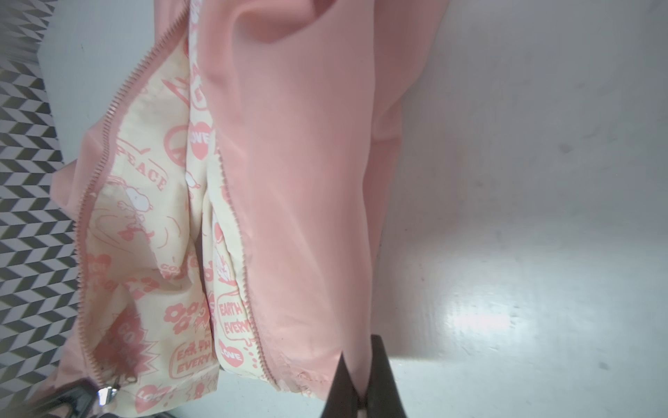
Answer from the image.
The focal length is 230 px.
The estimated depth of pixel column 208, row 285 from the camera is 8 in.
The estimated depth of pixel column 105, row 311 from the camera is 8 in.
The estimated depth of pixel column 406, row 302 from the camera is 7 in.
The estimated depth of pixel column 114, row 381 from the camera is 8 in.
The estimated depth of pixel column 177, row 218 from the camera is 8 in.
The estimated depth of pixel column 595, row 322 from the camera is 5 in.
